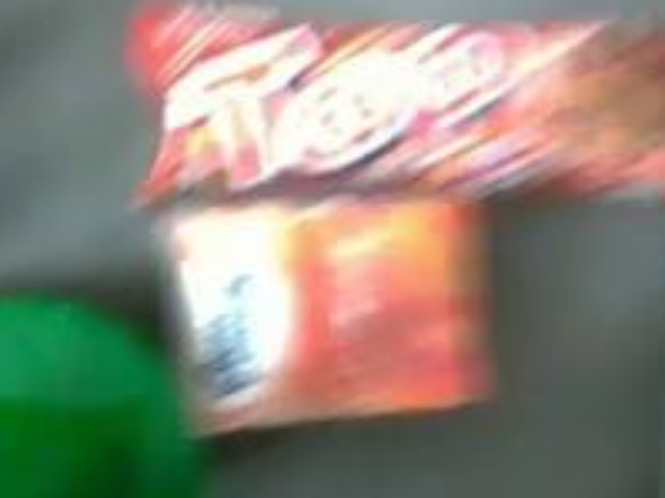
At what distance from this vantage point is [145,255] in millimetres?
269

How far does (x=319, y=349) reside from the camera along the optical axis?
0.836 feet

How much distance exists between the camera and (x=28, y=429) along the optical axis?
18.2cm

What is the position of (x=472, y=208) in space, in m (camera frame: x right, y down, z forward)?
(0.035, -0.011, 0.299)

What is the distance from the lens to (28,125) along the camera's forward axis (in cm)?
25.9

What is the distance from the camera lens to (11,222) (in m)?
0.258

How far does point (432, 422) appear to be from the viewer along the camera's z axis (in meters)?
0.294

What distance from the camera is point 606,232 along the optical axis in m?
0.314

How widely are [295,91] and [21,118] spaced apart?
6.7cm

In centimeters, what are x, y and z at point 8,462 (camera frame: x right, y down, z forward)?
(-5.6, 3.7, 18.1)

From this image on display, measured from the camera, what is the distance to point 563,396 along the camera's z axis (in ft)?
1.012

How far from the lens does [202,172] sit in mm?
265

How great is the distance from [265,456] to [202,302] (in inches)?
2.10

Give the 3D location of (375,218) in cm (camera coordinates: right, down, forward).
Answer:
(0.9, -0.7, 26.2)
